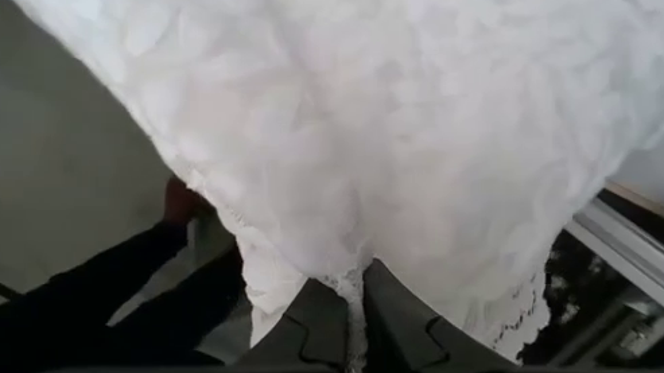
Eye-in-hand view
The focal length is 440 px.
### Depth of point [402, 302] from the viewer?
Approximately 3.1 inches.

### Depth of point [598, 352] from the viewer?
Approximately 10.8 inches.

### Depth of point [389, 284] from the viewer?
Approximately 3.5 inches.

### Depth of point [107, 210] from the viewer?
Approximately 55.7 inches.

